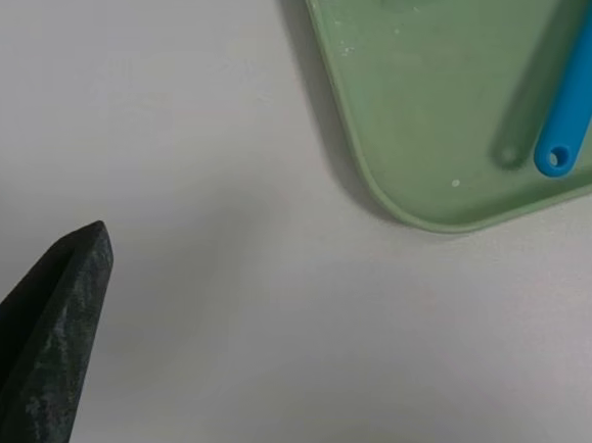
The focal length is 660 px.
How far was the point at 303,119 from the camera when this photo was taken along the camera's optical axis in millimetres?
231

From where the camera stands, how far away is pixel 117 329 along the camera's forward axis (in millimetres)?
223

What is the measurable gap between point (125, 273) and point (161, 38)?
0.080 m

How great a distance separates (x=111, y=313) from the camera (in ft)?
0.732

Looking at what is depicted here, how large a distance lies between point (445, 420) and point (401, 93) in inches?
4.64

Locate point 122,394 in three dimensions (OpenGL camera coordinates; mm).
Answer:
(-60, -60, -223)

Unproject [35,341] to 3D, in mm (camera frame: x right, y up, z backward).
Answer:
(-35, -16, -88)

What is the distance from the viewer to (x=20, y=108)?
0.725 ft

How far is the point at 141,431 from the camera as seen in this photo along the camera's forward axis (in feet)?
0.733

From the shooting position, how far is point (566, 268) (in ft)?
0.789

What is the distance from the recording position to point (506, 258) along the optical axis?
23.8 cm

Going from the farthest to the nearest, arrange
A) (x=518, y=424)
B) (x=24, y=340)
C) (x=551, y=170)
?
(x=518, y=424) > (x=551, y=170) > (x=24, y=340)

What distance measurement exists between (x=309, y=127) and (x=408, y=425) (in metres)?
0.112

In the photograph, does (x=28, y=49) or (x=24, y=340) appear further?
(x=28, y=49)

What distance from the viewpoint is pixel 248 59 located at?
0.229 metres

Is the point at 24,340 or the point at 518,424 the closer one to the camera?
the point at 24,340

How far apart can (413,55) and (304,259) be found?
8.0 cm

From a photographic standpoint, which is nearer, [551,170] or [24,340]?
[24,340]

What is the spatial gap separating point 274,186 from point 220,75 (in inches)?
1.65

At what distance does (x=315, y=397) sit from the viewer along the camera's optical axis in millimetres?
230

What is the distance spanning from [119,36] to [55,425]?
0.162m

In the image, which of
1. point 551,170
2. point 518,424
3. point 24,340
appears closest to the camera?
point 24,340

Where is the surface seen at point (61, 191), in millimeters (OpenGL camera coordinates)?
(-78, 10, -222)
